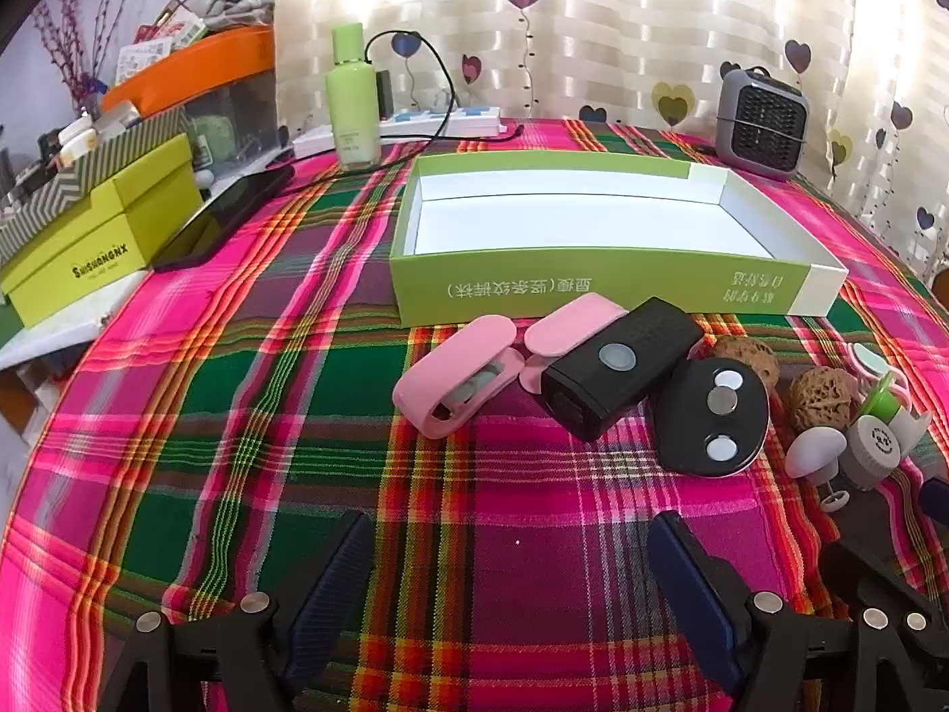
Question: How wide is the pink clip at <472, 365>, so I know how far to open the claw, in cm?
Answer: 2.5 cm

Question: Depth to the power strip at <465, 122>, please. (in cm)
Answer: 38.1 cm

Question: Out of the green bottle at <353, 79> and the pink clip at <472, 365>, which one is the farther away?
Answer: the green bottle

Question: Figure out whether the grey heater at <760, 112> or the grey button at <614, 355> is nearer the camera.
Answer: the grey button

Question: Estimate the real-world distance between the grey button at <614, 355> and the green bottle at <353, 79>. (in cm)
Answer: 35.0 cm

